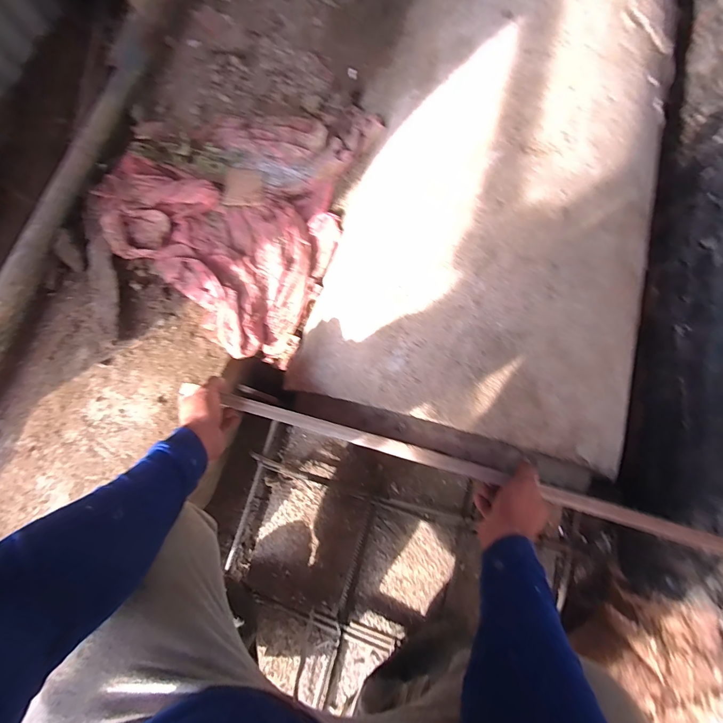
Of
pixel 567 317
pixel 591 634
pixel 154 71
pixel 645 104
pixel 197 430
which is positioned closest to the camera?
pixel 197 430

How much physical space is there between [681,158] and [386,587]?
1.112 m

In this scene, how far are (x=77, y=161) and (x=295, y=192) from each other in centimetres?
45.8

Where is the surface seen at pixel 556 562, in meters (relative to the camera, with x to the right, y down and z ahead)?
(0.394, 0.405, 0.712)

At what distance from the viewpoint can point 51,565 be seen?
0.313 metres

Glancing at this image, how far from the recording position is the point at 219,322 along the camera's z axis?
703 millimetres

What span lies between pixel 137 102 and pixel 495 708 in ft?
3.996

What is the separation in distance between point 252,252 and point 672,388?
2.831 ft

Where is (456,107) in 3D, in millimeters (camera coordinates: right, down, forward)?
(180, -480, 665)

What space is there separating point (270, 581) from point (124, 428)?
430 mm

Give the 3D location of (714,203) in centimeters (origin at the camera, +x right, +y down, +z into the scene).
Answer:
(67.9, -30.3, 67.9)

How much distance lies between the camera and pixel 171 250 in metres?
0.731

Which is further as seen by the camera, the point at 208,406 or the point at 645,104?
the point at 645,104

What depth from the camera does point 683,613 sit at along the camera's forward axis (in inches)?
21.89

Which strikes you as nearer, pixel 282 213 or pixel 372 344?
pixel 372 344

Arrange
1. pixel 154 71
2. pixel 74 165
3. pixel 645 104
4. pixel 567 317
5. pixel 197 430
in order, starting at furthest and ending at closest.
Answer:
pixel 154 71
pixel 74 165
pixel 645 104
pixel 567 317
pixel 197 430

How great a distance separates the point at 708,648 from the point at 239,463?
874mm

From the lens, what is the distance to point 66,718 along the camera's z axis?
331 mm

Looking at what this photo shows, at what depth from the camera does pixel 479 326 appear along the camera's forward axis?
0.538m

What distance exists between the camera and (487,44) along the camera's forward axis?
66.8 cm

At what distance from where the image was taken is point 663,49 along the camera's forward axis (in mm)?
727

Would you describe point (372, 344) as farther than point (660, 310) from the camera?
No

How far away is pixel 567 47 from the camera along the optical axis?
64.1cm
